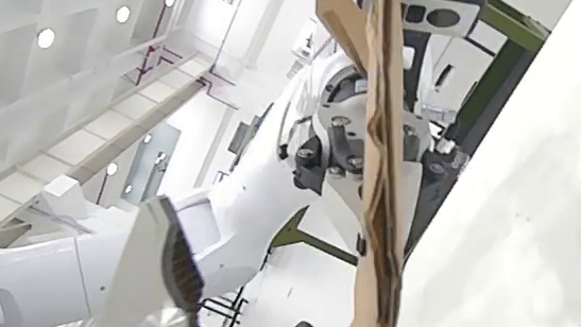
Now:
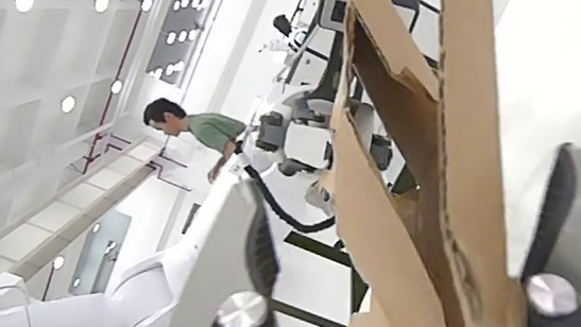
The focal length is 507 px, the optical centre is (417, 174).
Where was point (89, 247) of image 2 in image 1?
[140, 157]
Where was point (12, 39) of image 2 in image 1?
out of view
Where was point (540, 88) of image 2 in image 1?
out of view
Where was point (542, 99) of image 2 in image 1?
out of view
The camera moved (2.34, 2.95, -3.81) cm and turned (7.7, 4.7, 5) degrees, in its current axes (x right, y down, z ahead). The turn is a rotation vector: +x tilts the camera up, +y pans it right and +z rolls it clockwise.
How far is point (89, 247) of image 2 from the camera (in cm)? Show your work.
Match in image 1: (140, 157)
Lens distortion: too large to triangulate
Depth ≈ 550.0 cm
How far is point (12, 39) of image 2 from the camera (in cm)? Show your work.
Match in image 1: out of view, so can't triangulate
Depth ≈ 465.3 cm
